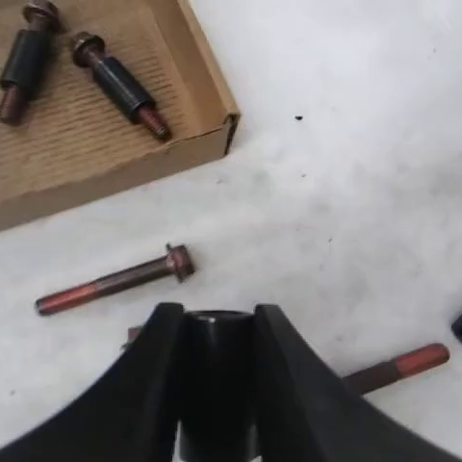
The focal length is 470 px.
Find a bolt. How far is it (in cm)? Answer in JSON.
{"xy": [176, 264], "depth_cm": 22.2}
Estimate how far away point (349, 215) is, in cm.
24.9
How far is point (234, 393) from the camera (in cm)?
10.4
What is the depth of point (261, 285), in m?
0.235
